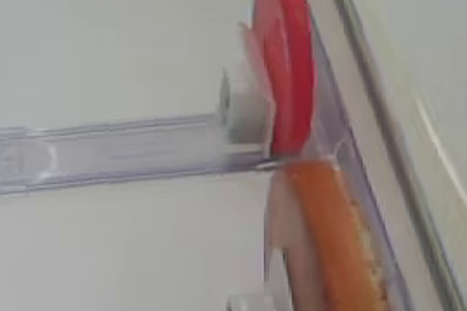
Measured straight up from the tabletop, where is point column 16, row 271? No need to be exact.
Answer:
Its height is 0 millimetres.
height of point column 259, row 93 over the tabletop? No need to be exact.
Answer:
It's 42 millimetres up.
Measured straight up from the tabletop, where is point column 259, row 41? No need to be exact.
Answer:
It's 44 millimetres up.
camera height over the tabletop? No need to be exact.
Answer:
It's 311 millimetres up.
